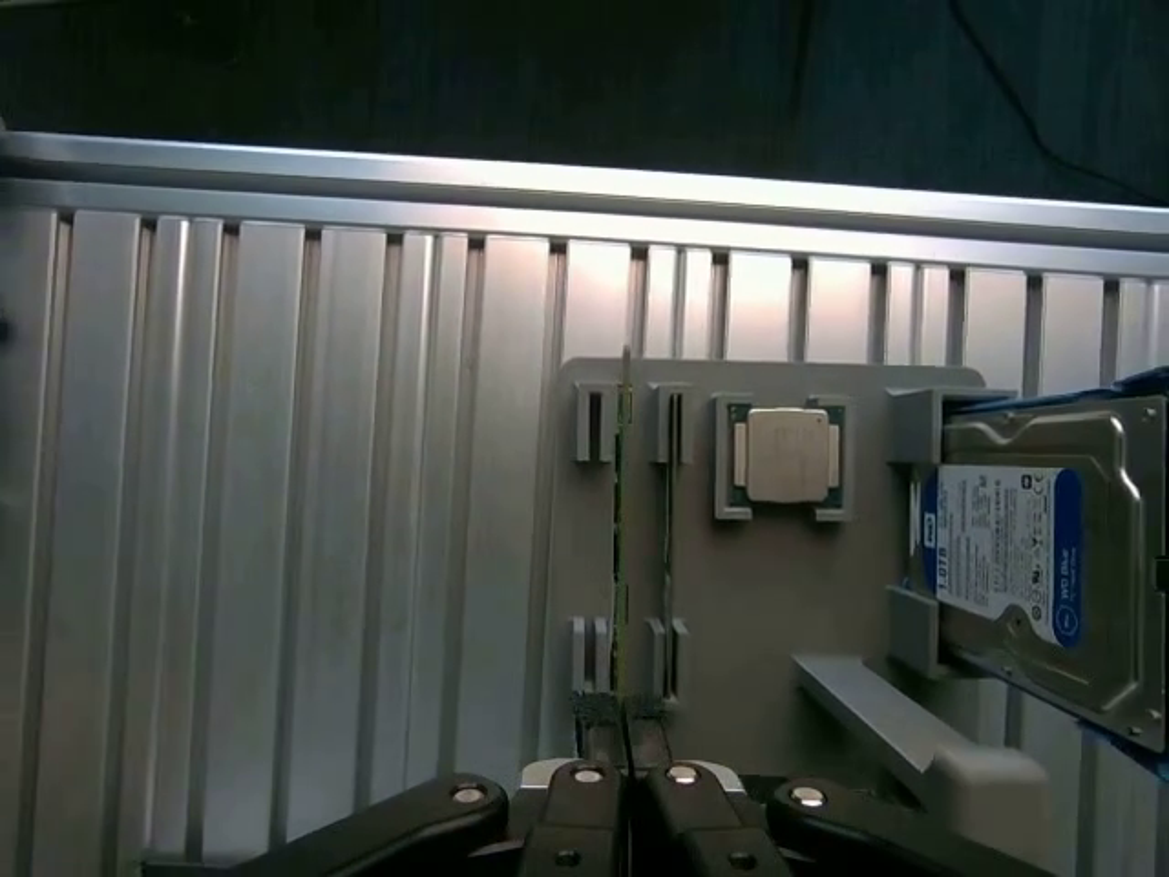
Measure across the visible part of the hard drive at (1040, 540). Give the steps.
Real span ≈ 10.3 cm
Edge pixels: (1040, 399), (1040, 695)
Span in pixels = 695 − 399 = 296 px
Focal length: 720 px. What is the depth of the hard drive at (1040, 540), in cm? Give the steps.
Distance = focal length × real span ÷ span in pixels = 720 × 10.3 ÷ 296 = 25.1 cm
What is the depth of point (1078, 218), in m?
0.358
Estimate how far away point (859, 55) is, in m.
1.235
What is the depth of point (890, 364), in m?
0.354
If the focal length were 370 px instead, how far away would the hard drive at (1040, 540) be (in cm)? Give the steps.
Distance = focal length × real span ÷ span in pixels = 370 × 10.3 ÷ 296 = 12.9 cm
